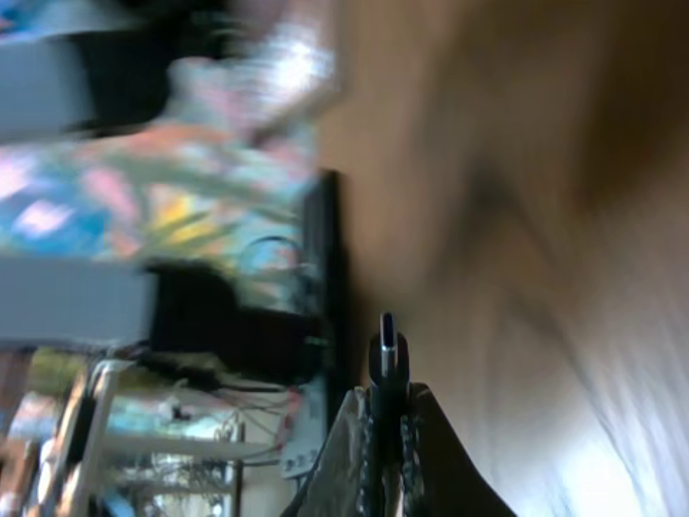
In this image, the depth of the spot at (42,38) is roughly 11.0 inches.
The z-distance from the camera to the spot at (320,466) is 2.6 inches.
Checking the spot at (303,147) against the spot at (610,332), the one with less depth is the spot at (610,332).
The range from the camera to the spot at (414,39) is 18.3 inches.
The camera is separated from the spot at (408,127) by 16.8 inches.
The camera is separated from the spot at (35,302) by 11.4 inches.
